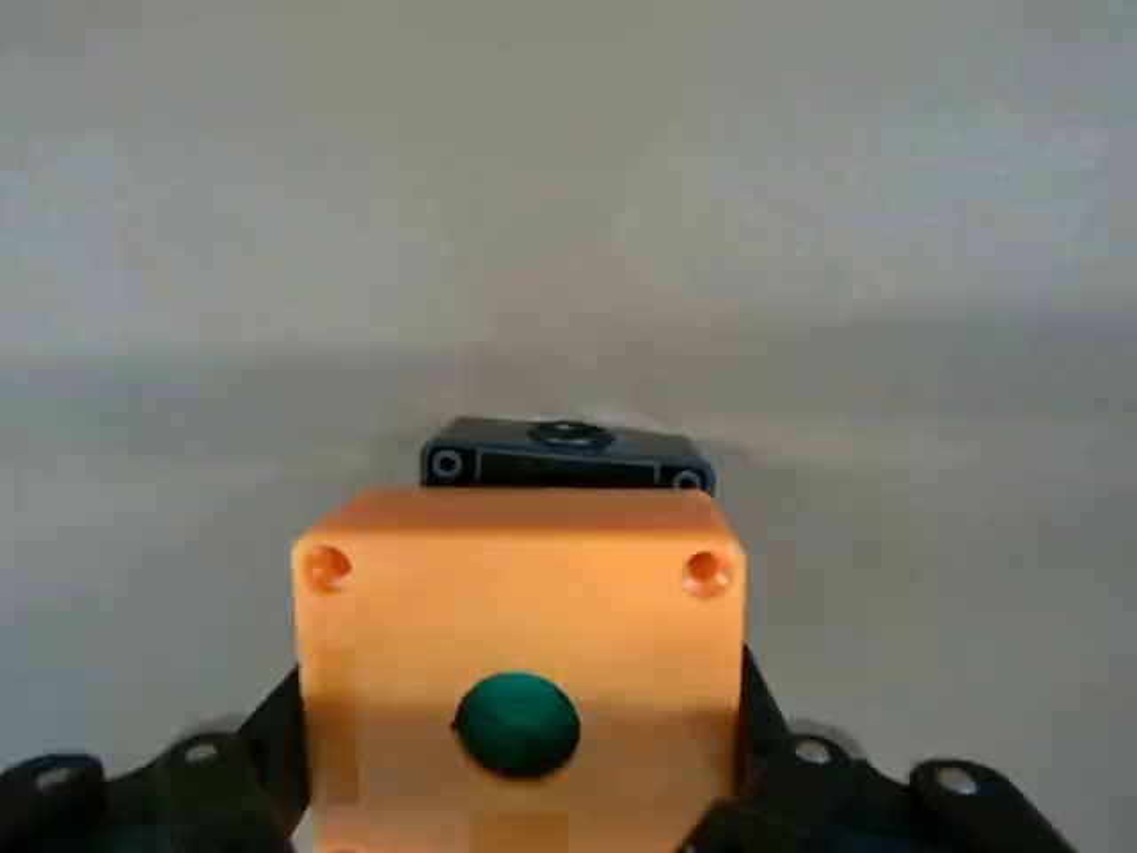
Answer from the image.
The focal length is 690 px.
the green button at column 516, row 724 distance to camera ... 11.7 centimeters.
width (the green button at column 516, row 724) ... 2.0 centimeters.
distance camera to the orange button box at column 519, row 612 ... 11.4 centimeters.
